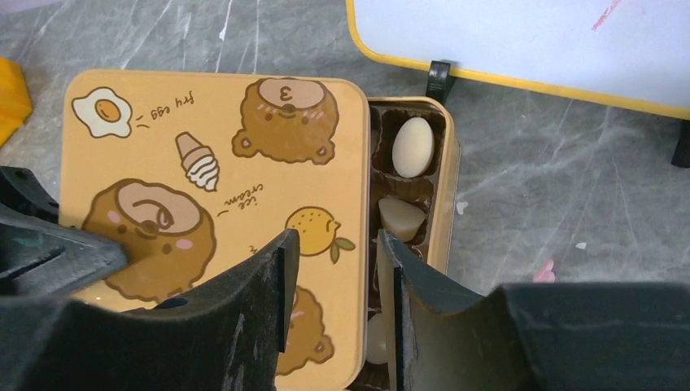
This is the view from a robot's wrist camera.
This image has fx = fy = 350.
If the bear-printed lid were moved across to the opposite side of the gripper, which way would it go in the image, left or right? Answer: right
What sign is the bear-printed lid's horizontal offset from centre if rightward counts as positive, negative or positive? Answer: negative
